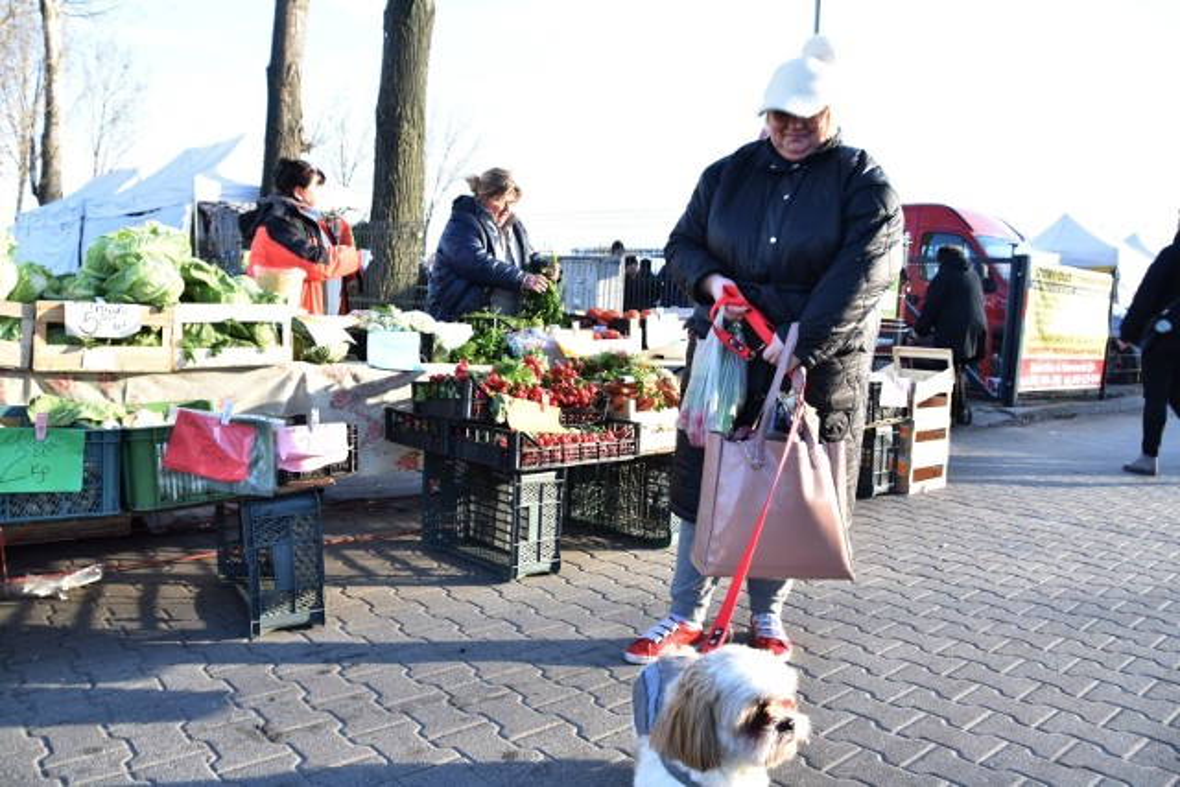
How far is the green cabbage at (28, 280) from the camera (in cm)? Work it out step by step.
Opposite edges: (7, 299), (55, 278)
Actual size ~ 23.7 cm
Apparent size = sqrt((55 - 7)**2 + (299 - 278)**2) = 52 px
Focal length ~ 980 px
Distance from the camera = focal length * actual size / apparent size = 980 * 23.7 / 52 = 446.7 cm
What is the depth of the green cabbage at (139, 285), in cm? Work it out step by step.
Opposite edges: (106, 279), (184, 289)
Actual size ~ 35.3 cm
Apparent size = sqrt((184 - 106)**2 + (289 - 279)**2) = 79 px
Distance from the camera = focal length * actual size / apparent size = 980 * 35.3 / 79 = 437.9 cm
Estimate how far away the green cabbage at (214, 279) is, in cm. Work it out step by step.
Opposite edges: (181, 296), (251, 298)
Actual size ~ 34.1 cm
Apparent size = sqrt((251 - 181)**2 + (298 - 296)**2) = 70 px
Distance from the camera = focal length * actual size / apparent size = 980 * 34.1 / 70 = 477.4 cm
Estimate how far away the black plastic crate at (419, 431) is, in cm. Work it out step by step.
Opposite edges: (384, 422), (452, 439)
Actual size ~ 36.7 cm
Apparent size = sqrt((452 - 384)**2 + (439 - 422)**2) = 70 px
Distance from the camera = focal length * actual size / apparent size = 980 * 36.7 / 70 = 513.8 cm
